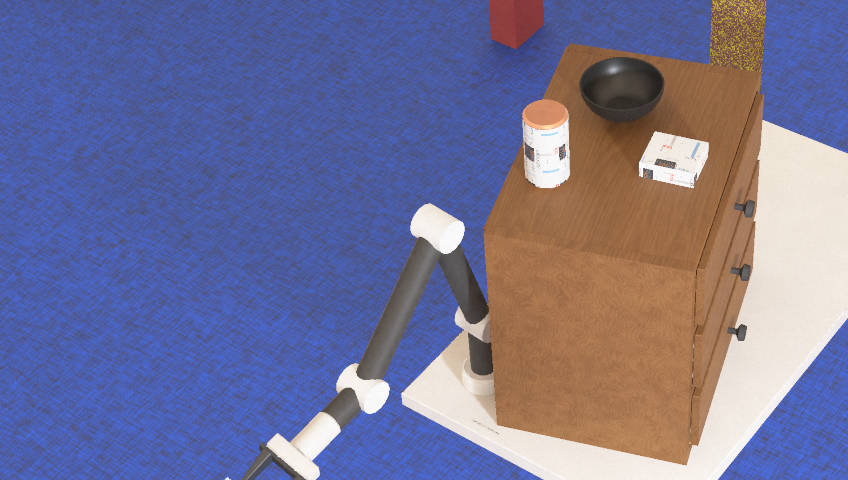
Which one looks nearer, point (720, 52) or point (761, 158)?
point (761, 158)

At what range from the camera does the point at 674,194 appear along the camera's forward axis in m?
2.785

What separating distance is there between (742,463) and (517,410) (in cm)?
101.6

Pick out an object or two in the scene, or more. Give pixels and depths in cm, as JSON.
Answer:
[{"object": "can", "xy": [546, 143], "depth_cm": 274.7}, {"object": "box", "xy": [673, 159], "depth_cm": 279.8}]

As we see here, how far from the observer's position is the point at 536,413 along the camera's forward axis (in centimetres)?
299.4

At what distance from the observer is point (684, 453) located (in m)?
2.941

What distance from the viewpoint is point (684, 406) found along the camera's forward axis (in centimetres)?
286.7

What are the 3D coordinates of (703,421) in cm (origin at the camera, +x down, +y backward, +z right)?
(28.1, -296.9, 43.3)

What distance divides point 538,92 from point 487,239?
2.044m

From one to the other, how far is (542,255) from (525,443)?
0.401m

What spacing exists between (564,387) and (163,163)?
6.500ft

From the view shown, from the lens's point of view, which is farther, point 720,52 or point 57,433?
point 720,52

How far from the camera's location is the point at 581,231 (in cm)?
274.3

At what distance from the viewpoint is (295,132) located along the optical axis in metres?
4.719

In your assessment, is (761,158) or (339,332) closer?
(761,158)

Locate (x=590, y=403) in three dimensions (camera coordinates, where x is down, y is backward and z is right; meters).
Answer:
(0.250, -2.934, 0.255)

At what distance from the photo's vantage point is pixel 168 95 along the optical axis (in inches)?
191.33

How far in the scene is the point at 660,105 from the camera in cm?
293.1
